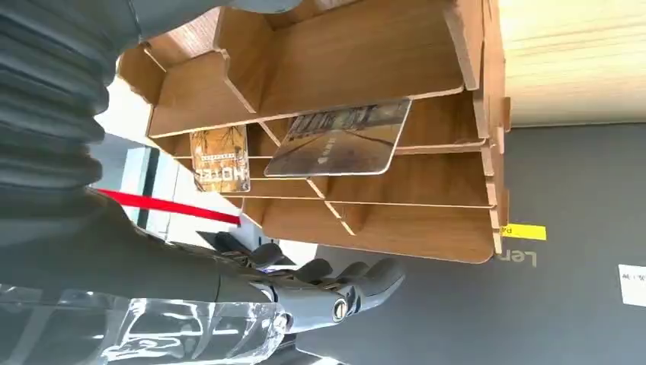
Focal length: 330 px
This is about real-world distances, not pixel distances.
The vector from point [474, 274] to point [599, 233] has a length of 10.4cm.
The range from the camera to point [435, 304] is 29.6cm.
Straight-line distance, point [435, 304] to point [456, 90]: 23.4cm.
The camera sees point [577, 35] at a depth of 19.9cm.
For point [401, 99] versus point [599, 233], closer to the camera is point [401, 99].
Point [474, 274] has a depth from the camera of 29.3cm.
Taking depth into account, point [401, 99] and point [111, 146] are 424.9cm apart.
Looking through the camera, point [111, 146] is about 362.1cm away.
